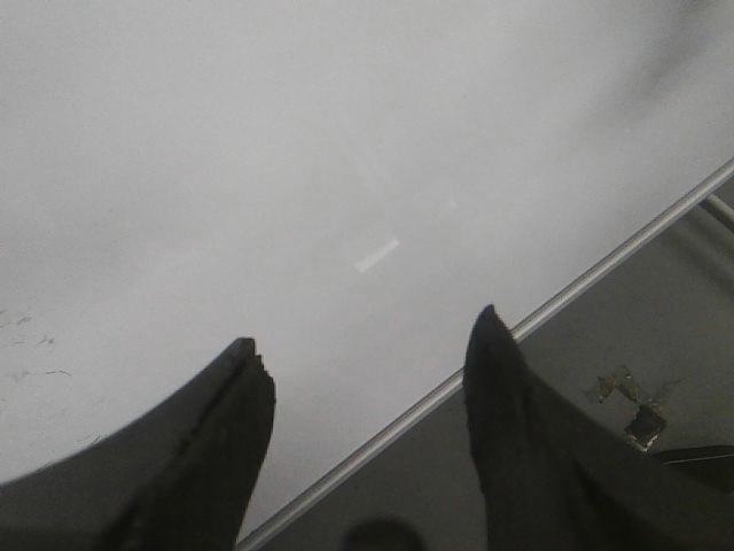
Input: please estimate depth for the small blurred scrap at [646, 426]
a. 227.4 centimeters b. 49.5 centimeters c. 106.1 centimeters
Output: c
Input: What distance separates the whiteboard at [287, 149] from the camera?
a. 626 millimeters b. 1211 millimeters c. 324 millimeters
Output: c
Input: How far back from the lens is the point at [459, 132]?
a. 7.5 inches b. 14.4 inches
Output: b
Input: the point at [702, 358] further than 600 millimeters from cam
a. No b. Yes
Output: b
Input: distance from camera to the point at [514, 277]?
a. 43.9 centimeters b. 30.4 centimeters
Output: a
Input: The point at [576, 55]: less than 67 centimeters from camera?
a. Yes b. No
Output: a
